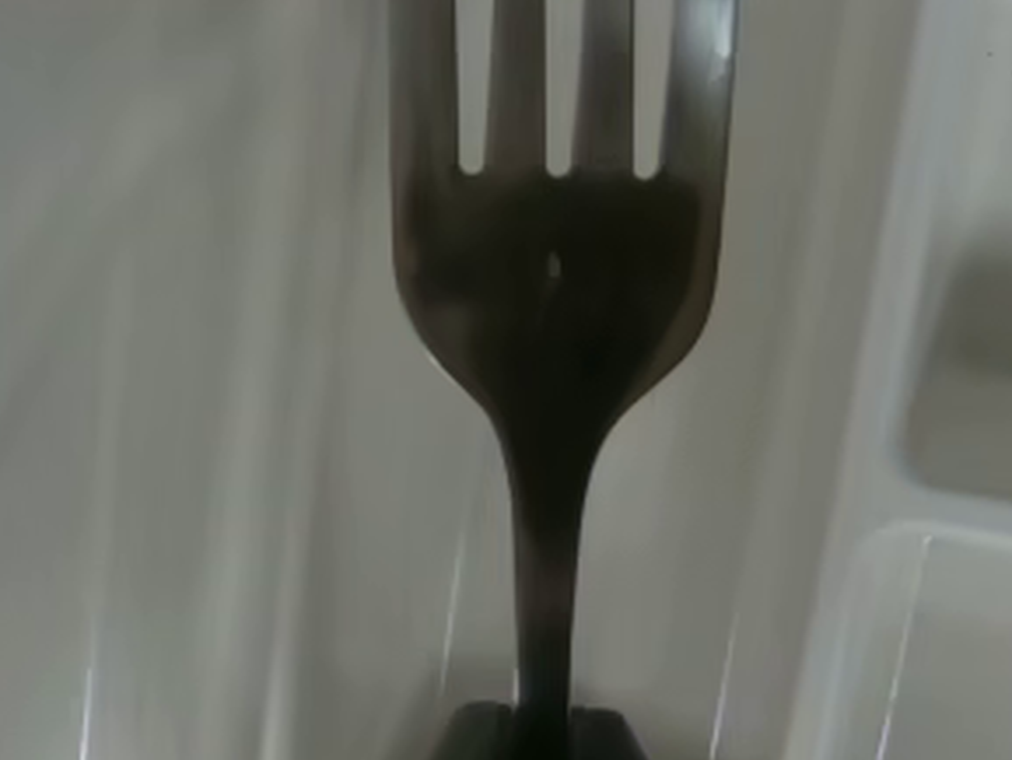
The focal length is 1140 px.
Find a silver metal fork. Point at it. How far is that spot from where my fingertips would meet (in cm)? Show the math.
Where the fingertips would meet: pixel (526, 759), depth ≈ 9.5 cm
Silver metal fork: pixel (558, 264), depth ≈ 8.7 cm
Ahead = object depth - fingertip depth = 8.7 - 9.5 = -0.8 cm
Right of the fingertips ≈ 0.2 cm
Down from the fingertips ≈ -4.1 cm
Straight-line distance = √(ahead² + right² + down²) = √((-0.8)² + 0.2² + (-4.1)²) = 4.2 cm
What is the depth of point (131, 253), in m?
0.247
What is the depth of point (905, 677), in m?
0.206
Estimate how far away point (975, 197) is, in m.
0.194
